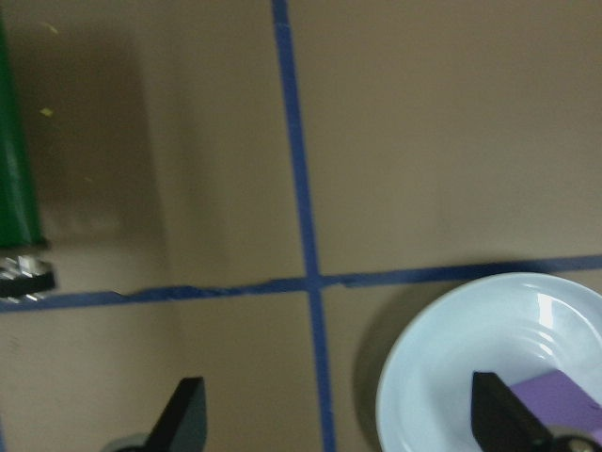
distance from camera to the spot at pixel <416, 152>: 28.7 centimetres
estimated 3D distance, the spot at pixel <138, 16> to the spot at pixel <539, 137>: 26.8 centimetres
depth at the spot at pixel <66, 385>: 31.3 centimetres
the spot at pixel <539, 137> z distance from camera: 28.5 centimetres
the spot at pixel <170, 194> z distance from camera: 29.1 centimetres
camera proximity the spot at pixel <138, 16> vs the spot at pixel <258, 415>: The spot at pixel <138, 16>
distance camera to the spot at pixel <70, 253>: 29.8 centimetres
